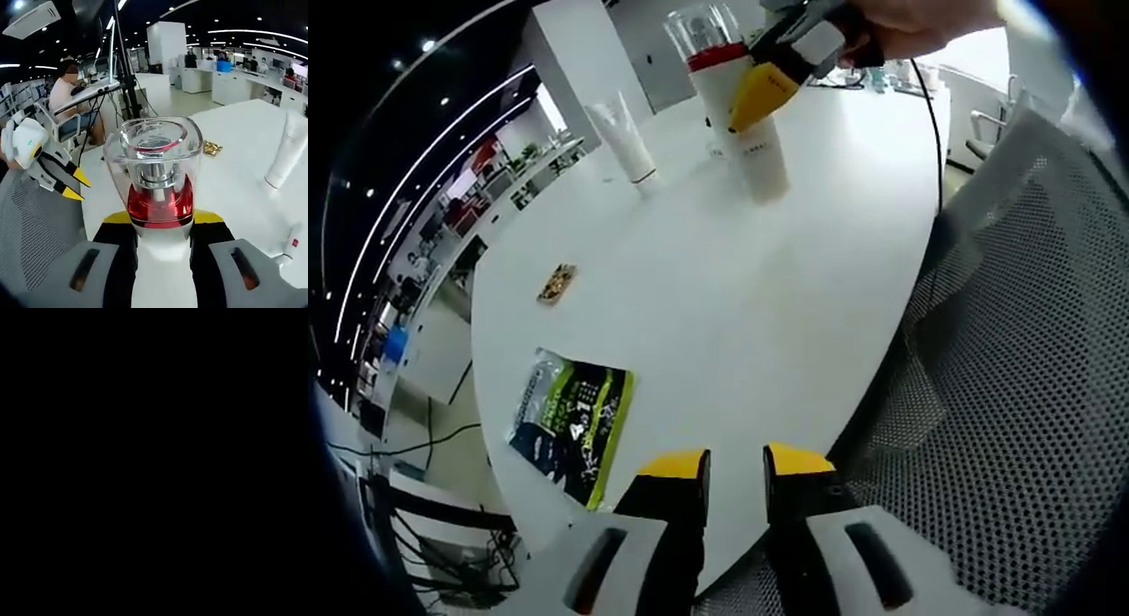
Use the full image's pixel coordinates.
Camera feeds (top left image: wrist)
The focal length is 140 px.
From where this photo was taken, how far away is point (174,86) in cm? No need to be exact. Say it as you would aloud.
Three hundred ninety-six centimetres.

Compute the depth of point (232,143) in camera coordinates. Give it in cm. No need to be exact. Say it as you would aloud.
Thirty-seven centimetres.

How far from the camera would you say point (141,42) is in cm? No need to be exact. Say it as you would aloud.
Four hundred three centimetres.

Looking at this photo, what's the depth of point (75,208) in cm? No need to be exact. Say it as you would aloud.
Twenty-seven centimetres.

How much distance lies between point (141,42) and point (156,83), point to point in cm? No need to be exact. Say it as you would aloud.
Four hundred twelve centimetres.

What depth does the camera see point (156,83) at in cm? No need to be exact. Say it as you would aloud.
One hundred seventy-seven centimetres.

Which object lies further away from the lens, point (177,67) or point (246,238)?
Point (177,67).

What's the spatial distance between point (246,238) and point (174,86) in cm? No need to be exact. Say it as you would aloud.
Four hundred forty-seven centimetres.

